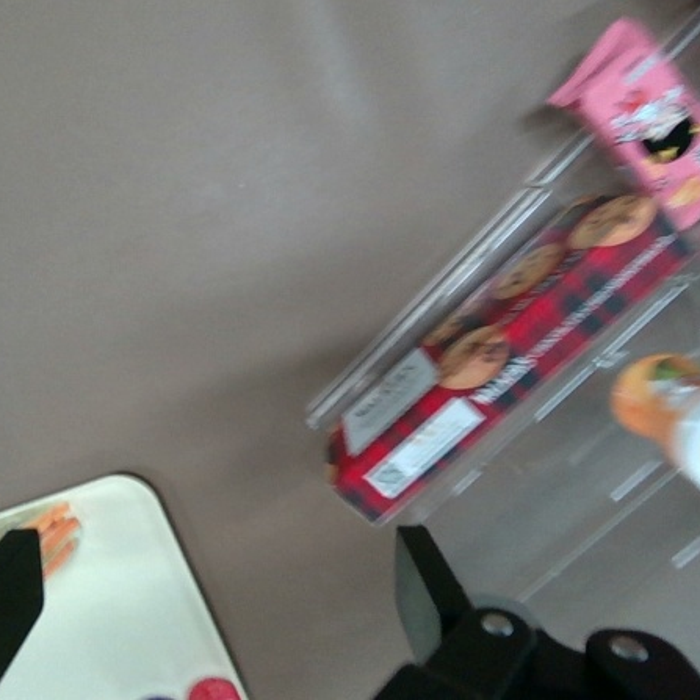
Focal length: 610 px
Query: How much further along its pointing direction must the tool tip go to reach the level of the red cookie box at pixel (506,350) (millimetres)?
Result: 186mm
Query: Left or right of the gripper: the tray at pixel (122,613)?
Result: left
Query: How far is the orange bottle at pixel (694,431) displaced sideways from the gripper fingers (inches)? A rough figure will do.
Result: 8in right
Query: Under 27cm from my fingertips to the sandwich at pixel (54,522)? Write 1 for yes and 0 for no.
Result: 0
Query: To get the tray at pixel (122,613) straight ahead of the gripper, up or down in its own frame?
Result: down
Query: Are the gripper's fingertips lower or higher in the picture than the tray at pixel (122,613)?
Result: higher
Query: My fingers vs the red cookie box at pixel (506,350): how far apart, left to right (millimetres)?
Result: 145mm right
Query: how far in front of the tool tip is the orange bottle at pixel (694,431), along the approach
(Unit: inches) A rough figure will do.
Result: 5in
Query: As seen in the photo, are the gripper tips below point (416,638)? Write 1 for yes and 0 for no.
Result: 0
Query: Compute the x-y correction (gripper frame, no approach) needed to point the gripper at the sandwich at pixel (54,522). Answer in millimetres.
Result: 167mm left, 156mm down
